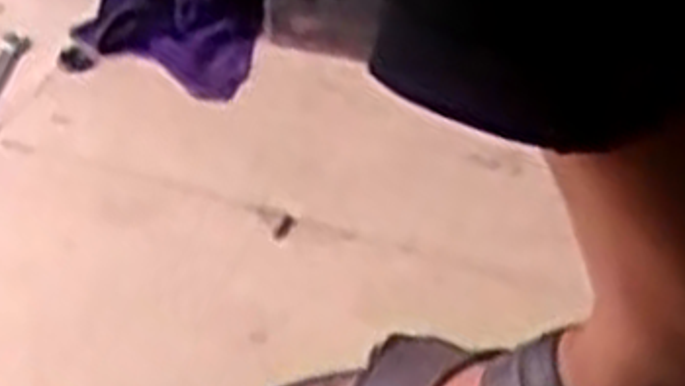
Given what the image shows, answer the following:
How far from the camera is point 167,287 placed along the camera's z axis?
0.89 meters

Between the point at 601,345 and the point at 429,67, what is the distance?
0.536 feet

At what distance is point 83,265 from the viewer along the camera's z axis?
0.91 meters

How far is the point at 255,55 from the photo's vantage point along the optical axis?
3.580ft

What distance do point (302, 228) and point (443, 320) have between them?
0.12 m

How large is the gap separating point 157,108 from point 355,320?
256 mm

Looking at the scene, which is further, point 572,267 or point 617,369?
point 572,267

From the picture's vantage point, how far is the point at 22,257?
36.05 inches

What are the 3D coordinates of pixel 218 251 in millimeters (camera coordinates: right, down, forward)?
(-75, 36, 924)

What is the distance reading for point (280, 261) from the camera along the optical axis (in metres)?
0.92

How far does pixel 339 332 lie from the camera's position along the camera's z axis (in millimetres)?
860

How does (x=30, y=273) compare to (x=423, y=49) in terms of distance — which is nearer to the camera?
(x=423, y=49)

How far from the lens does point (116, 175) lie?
38.69 inches

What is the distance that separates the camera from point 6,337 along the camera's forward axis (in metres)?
0.86

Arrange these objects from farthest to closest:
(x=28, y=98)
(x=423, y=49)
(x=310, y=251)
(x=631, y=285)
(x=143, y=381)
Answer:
(x=28, y=98)
(x=310, y=251)
(x=143, y=381)
(x=631, y=285)
(x=423, y=49)

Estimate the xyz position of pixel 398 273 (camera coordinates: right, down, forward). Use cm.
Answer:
(3.3, 4.7, 90.2)

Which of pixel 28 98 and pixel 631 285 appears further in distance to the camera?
pixel 28 98

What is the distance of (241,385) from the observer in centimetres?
82.3

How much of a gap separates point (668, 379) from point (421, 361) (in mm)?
144

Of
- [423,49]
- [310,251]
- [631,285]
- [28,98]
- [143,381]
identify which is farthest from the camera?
[28,98]

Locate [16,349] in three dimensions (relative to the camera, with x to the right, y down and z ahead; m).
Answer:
(-0.186, 0.089, 0.854)

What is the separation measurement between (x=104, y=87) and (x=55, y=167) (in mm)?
100

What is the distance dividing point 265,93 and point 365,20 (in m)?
0.09
